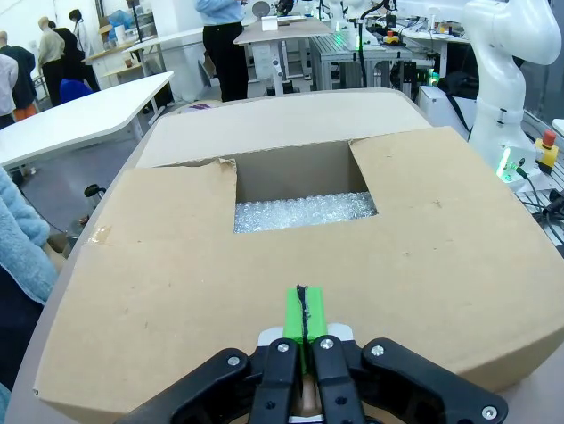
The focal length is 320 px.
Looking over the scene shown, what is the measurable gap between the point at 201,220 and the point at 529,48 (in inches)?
24.05

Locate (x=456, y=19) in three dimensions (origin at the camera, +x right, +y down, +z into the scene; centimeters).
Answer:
(109.8, -121.6, 156.3)

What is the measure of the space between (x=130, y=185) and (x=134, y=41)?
4.221 metres

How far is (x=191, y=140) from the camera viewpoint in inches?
14.01

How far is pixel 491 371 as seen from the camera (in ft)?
0.460

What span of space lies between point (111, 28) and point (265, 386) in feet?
16.256

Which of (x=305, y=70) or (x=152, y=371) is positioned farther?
(x=305, y=70)

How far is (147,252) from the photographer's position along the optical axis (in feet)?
0.698

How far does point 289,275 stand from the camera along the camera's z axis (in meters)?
0.187

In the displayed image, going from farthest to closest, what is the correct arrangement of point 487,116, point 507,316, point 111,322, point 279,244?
point 487,116 > point 279,244 > point 111,322 > point 507,316

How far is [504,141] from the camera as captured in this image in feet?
1.844

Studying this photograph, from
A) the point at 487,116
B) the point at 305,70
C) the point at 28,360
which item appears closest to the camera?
the point at 28,360

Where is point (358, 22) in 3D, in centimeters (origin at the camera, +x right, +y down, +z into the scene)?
(48.3, -119.4, 175.9)

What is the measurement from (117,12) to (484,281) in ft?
16.208

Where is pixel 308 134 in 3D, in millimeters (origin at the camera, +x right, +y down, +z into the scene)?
(28, -83, 336)

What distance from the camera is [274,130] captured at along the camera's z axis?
35.1 cm

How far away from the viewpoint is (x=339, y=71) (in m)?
2.340

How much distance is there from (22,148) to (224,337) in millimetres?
1157

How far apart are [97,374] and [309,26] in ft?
7.443

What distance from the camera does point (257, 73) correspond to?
12.998ft

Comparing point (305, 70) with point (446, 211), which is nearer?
point (446, 211)

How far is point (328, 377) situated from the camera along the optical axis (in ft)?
0.292

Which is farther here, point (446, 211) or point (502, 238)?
point (446, 211)
